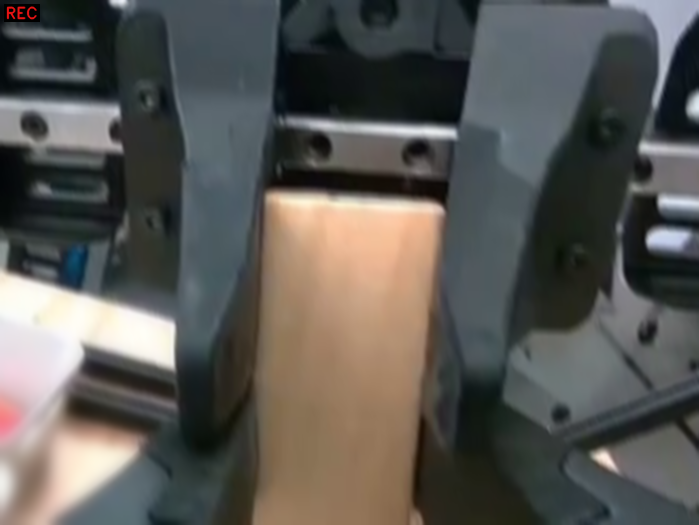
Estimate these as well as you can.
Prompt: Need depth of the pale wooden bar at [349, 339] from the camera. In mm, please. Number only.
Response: 93

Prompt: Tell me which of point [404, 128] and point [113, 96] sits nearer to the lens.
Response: point [404, 128]

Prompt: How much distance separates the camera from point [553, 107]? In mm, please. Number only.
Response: 111

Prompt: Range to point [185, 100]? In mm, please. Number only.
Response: 111

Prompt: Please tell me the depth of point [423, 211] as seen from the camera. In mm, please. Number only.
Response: 93

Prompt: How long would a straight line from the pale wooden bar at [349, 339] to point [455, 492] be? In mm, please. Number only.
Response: 23

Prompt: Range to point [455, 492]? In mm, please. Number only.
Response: 83

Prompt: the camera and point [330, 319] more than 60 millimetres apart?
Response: yep

